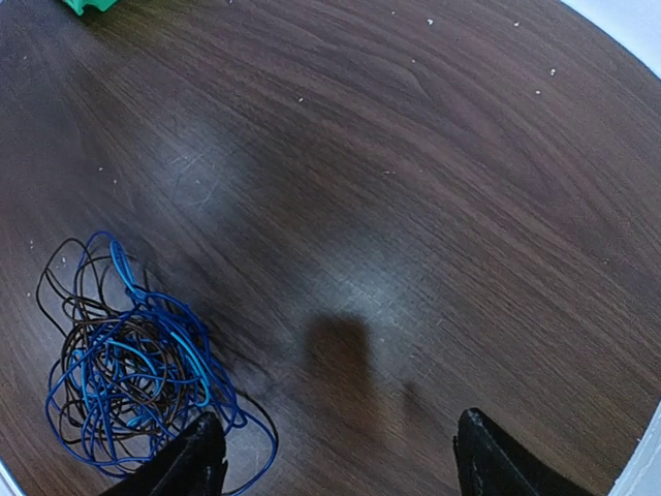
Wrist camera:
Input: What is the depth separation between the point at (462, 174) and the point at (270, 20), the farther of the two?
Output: It's 0.040 m farther away.
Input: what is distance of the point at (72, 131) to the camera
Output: Close to 0.236 m.
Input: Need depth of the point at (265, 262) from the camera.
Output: Its depth is about 0.203 m.
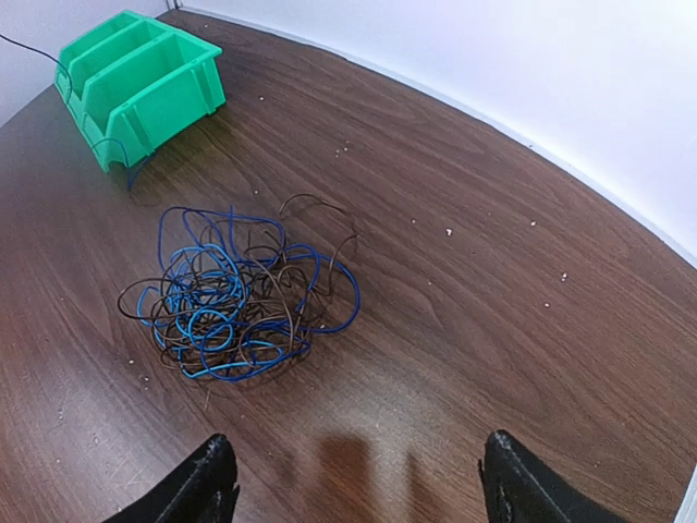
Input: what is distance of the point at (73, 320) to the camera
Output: Close to 0.273 m.
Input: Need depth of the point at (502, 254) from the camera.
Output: Its depth is about 0.304 m.
